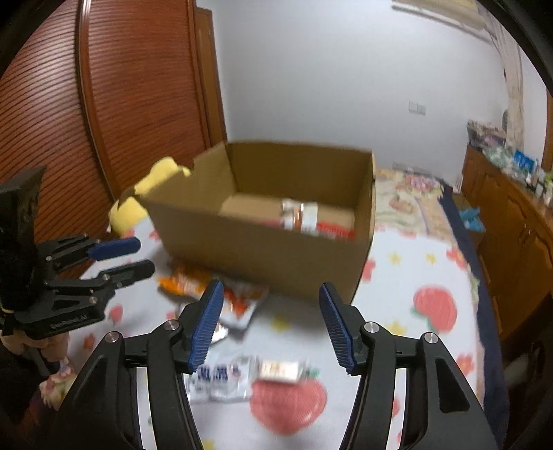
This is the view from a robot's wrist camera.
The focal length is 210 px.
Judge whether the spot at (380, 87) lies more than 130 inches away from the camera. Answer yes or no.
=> No
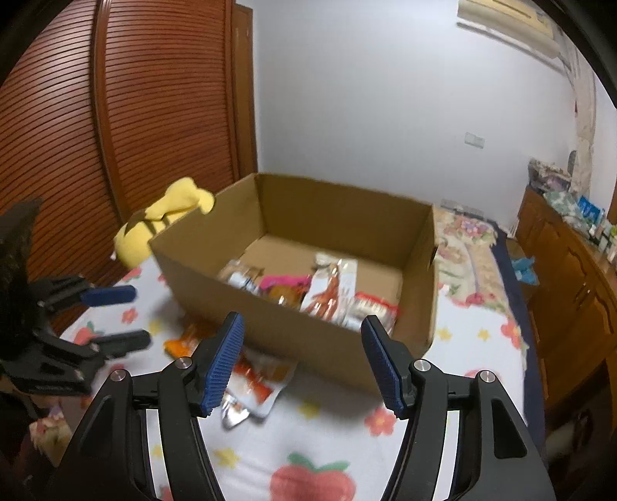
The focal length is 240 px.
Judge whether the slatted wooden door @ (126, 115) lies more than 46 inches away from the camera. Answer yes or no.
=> No
